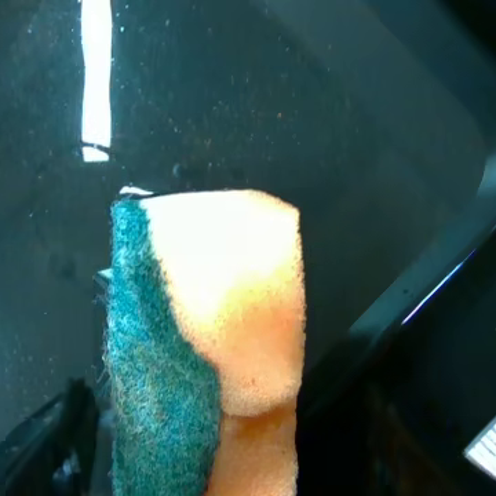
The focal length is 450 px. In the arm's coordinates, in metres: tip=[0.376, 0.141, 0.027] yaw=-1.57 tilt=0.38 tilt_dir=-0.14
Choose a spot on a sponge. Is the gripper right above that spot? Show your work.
Sponge: pixel (226, 303)
Spot straight below the gripper: (222, 407)
Error right in the image ≈ 0.000 m
Error up in the image ≈ 0.025 m
Image right, in the arm's axes = (cos(yaw), sin(yaw)) = (cos(-1.57), sin(-1.57)) = (0.001, -1.000)
Image up, in the arm's axes = (-sin(yaw), cos(yaw)) = (1.000, 0.001)
Move = error right × image right + error up × image up = 0.000 × (0.001, -1.000) + 0.025 × (1.000, 0.001) = (0.025, 0.000) m
New position = tip + move = (0.376, 0.141) + (0.025, 0.000) = (0.401, 0.141) m
Distance to move = √(0.025² + 0.000²) = 0.025 m
Lined up (within 0.02 m)? 0.025 ≥ 0.02, so no
